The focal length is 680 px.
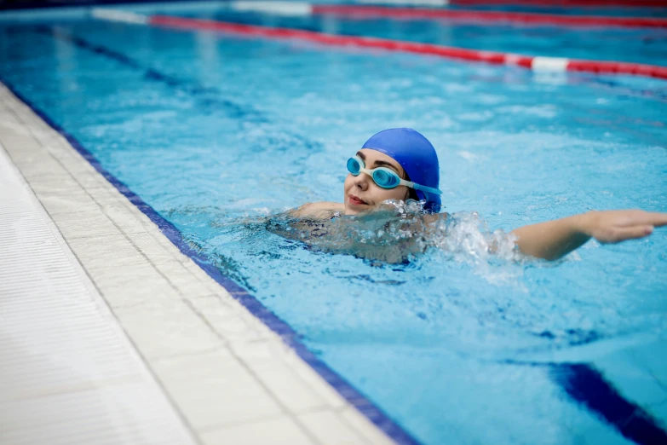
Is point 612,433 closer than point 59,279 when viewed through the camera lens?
Yes

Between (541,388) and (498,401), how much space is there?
0.17 m

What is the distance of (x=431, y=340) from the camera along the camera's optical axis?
2369mm

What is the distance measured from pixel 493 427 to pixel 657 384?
62cm

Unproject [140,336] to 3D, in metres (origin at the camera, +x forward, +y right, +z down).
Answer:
(2.09, -0.59, 0.35)

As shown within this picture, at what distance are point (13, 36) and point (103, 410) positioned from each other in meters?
13.7

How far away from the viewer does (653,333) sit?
95.0 inches

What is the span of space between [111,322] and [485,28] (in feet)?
39.1

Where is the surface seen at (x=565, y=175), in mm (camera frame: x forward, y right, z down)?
(4457, 1517, -309)

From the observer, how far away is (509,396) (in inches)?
80.0

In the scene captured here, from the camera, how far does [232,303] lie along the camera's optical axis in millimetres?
2318

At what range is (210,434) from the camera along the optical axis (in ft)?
5.33

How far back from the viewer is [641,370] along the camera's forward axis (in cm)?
222

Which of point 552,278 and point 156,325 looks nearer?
point 156,325

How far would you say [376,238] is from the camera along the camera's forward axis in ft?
9.64

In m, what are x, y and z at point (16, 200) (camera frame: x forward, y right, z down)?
(3.51, -1.63, -0.11)

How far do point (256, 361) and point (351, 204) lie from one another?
116 centimetres

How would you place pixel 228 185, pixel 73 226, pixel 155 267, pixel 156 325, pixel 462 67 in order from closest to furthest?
pixel 156 325 < pixel 155 267 < pixel 73 226 < pixel 228 185 < pixel 462 67

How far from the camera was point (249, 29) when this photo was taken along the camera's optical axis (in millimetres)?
13203

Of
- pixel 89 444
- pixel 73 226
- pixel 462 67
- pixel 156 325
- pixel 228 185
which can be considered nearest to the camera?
pixel 89 444

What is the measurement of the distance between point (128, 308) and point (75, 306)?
20 cm

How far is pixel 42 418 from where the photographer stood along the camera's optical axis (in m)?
1.73

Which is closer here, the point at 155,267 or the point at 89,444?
the point at 89,444
